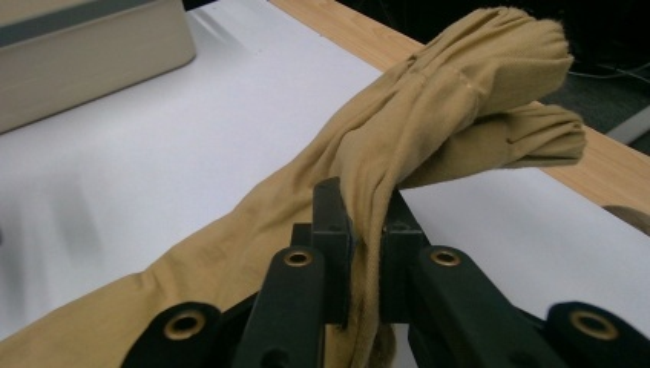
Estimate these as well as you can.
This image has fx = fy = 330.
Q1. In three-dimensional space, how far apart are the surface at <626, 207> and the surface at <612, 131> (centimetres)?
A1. Approximately 120.2 cm.

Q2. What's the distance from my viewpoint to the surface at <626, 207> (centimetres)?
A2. That's 24.0 cm.

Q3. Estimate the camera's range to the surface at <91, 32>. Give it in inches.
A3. It's 12.1 in away.

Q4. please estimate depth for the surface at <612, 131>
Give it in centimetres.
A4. Approximately 113.9 cm.

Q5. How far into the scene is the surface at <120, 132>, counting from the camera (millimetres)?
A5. Around 314 mm.

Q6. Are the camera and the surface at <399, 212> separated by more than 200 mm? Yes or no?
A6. No

